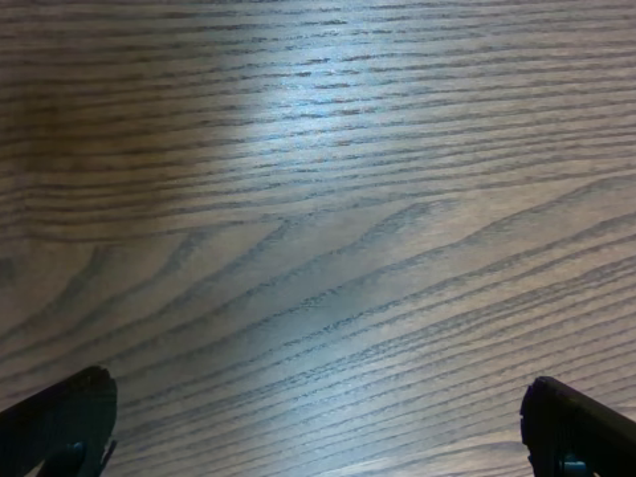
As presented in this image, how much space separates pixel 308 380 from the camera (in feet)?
0.581

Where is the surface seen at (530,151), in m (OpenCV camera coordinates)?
(0.082, -0.034, 0.165)

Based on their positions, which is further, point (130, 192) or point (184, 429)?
point (184, 429)

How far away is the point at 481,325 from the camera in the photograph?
0.185 metres

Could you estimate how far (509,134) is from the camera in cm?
16.2

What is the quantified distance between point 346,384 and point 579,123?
0.140m

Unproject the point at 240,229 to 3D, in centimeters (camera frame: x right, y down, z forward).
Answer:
(-2.7, -0.3, 15.4)

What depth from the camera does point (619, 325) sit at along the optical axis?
200mm

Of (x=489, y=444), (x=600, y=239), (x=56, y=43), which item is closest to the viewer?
(x=56, y=43)

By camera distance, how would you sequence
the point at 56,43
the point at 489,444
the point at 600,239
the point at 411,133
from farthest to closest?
the point at 489,444 > the point at 600,239 > the point at 411,133 > the point at 56,43

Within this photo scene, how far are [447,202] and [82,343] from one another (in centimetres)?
14.5

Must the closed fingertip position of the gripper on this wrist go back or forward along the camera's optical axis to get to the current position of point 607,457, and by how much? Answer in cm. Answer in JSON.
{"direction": "back", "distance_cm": 2.7}

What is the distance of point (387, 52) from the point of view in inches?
5.71

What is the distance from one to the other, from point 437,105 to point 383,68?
24 millimetres

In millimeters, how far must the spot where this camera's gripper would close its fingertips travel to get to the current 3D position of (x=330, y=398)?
93

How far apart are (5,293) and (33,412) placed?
0.096 meters

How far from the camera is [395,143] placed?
155 millimetres

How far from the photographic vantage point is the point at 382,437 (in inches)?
7.60

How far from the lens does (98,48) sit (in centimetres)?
13.0

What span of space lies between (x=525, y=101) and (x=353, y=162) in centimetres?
6.9

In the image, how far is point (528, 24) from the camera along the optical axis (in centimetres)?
15.1

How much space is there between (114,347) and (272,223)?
0.243 feet

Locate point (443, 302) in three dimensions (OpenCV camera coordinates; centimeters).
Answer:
(5.2, 2.7, 17.8)

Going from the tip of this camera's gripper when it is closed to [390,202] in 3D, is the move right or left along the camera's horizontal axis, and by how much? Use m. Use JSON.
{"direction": "right", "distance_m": 0.027}

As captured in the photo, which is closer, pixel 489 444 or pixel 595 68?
pixel 595 68

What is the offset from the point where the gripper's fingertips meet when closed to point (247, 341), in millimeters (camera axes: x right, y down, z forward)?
(-27, 6, 72)
